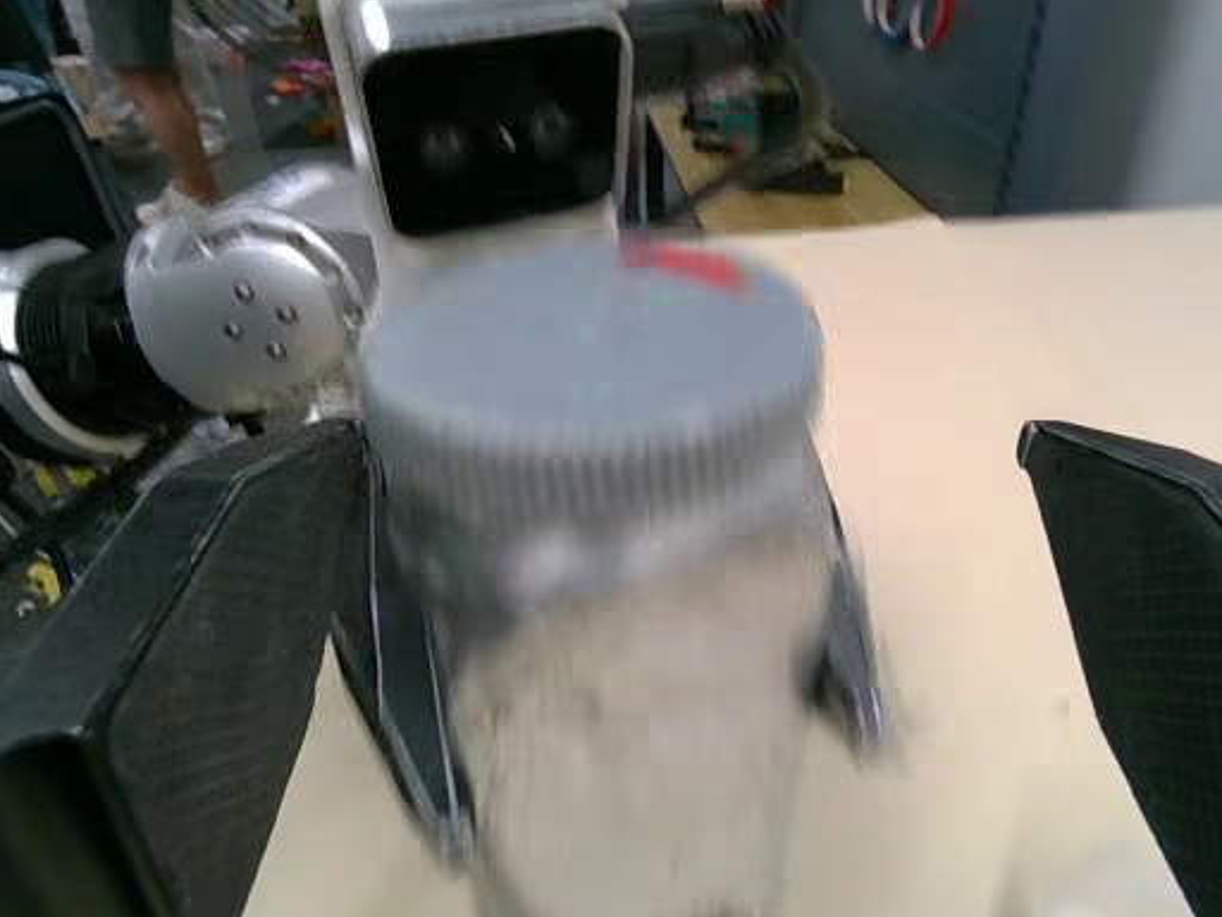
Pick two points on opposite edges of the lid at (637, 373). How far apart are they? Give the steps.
True size ≈ 4.3 cm
Opposite edges: (368, 415), (818, 345)
Size in the image = √((818 − 368)² + (415 − 345)²) = 455 px
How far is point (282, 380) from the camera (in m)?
0.253
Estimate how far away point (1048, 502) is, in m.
0.097
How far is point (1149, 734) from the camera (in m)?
0.078
